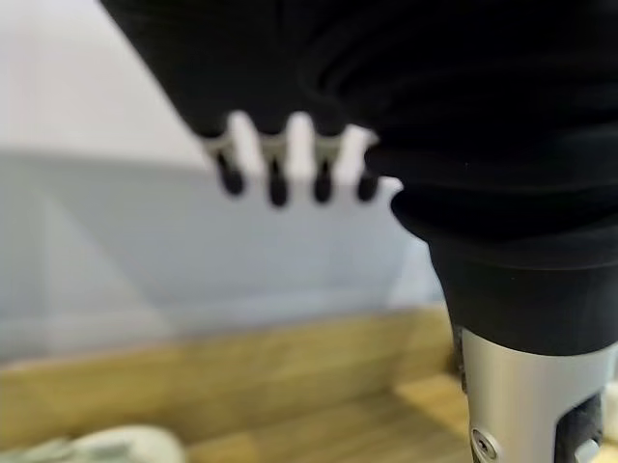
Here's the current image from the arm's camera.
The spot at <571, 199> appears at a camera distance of 0.06 m.
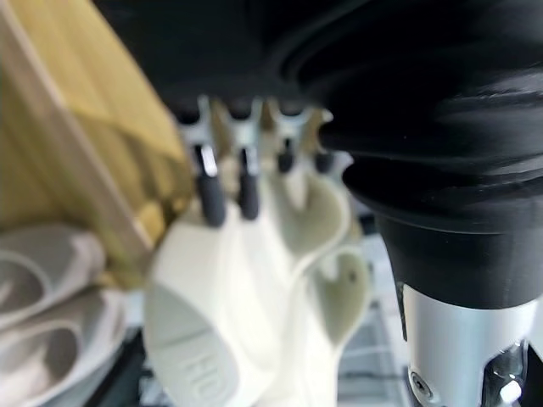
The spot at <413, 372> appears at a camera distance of 0.12 m.
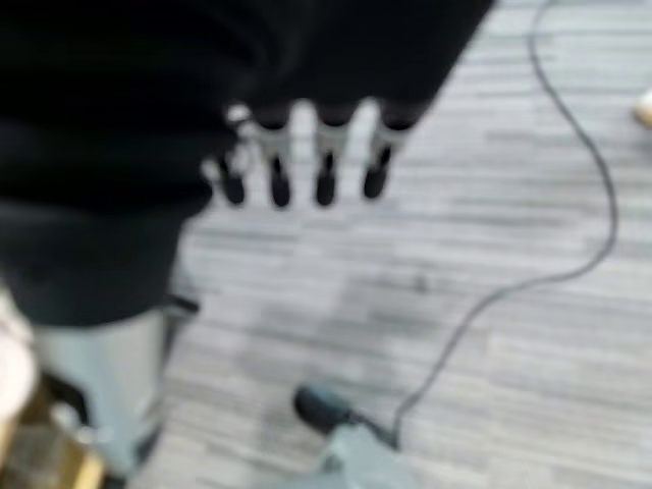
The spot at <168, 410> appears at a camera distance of 0.66 m.
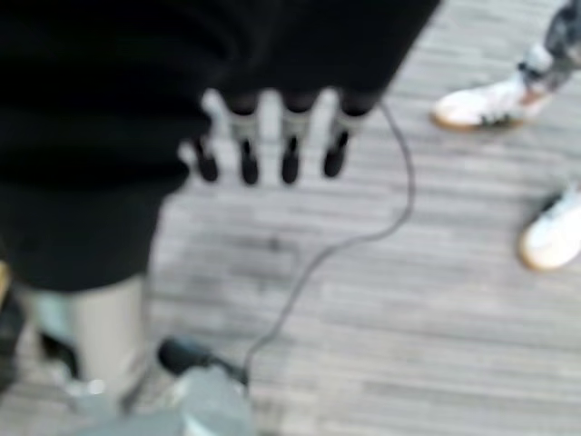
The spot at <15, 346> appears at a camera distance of 0.60 m.
